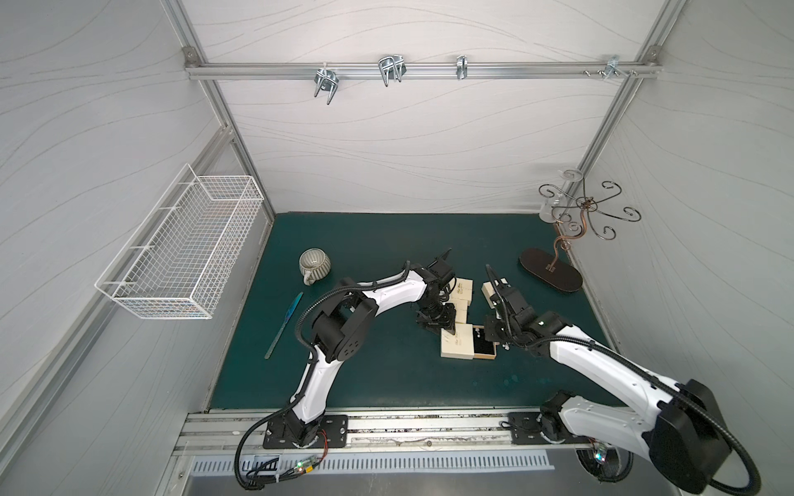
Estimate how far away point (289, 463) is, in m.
0.71
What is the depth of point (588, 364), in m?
0.51
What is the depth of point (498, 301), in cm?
65.5
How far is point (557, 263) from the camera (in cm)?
102.5
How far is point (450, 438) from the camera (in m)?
0.74
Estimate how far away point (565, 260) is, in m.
1.11
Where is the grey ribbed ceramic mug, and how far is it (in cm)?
(314, 262), 107.4 cm
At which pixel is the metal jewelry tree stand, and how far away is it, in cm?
(576, 206), 82.4 cm
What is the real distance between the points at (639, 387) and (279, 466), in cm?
75.7
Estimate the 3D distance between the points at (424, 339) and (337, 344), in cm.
40.9
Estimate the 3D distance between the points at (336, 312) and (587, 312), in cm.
84.7
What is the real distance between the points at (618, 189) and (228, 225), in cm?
101.4
